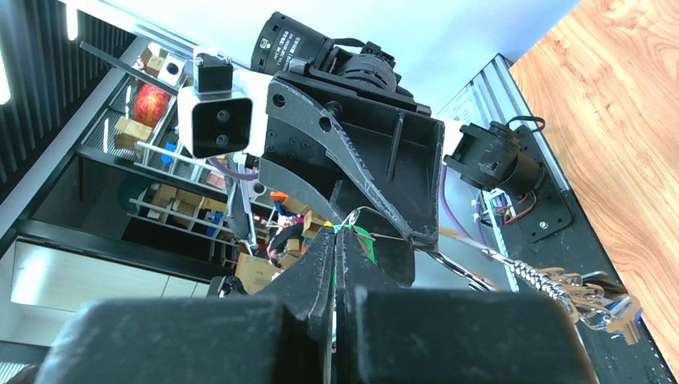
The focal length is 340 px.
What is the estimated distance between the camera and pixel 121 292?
370.6cm

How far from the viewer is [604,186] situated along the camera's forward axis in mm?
432

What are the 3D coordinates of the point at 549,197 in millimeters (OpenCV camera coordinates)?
(304, 10, 485)

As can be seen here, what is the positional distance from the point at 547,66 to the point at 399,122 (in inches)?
21.21

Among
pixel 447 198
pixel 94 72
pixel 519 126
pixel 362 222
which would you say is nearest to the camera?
pixel 362 222

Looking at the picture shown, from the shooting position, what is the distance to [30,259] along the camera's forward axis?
3.441 metres

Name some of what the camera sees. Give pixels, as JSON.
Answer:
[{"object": "keys", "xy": [596, 302]}]

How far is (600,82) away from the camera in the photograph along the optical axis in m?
0.484

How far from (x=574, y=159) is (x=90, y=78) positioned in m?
4.960

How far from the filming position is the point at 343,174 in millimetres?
215

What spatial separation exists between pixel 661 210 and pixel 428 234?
0.393 metres

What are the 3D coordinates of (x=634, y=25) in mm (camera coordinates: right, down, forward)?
(409, -226, 467)

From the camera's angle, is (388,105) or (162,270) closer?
(388,105)

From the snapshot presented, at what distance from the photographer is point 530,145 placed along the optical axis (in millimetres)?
546

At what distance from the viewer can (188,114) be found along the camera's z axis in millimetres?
208

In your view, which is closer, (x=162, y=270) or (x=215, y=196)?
(x=162, y=270)

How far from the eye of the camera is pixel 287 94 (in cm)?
18.7

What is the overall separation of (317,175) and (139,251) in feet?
14.240
